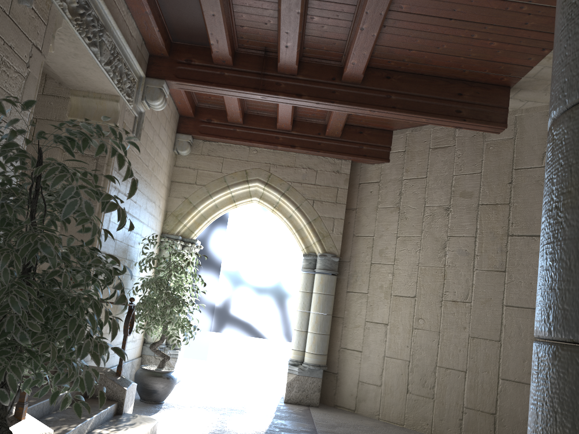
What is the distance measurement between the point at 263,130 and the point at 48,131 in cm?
268

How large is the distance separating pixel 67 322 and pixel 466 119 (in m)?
3.97

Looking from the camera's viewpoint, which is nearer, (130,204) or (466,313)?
(130,204)

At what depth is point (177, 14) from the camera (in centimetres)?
427

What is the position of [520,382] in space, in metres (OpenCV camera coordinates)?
(2.10, 1.51, 4.59)

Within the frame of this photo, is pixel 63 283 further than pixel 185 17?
No

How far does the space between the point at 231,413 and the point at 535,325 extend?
4714 millimetres

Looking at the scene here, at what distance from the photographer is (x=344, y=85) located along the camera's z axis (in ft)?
15.5

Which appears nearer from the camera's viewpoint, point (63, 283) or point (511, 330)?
point (63, 283)

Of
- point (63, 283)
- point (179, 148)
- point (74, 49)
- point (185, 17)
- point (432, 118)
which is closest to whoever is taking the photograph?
point (63, 283)

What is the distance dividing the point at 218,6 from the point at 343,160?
113 inches

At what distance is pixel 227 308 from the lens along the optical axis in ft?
25.4

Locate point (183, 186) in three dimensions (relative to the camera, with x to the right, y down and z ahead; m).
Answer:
(-1.27, -0.37, 6.16)

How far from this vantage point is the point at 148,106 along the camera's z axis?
4.75 m

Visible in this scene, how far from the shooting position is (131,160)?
4.56 meters

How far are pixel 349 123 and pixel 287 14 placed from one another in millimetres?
2520

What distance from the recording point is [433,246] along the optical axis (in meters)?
5.49

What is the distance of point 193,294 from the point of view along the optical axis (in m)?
5.12

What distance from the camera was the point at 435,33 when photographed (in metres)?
4.08

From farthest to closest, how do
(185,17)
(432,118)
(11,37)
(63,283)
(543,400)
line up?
(432,118), (185,17), (11,37), (63,283), (543,400)

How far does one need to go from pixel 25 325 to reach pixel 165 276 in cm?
358

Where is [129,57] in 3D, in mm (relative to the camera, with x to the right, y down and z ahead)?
(-1280, -1271, 4140)

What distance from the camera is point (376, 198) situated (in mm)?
6159
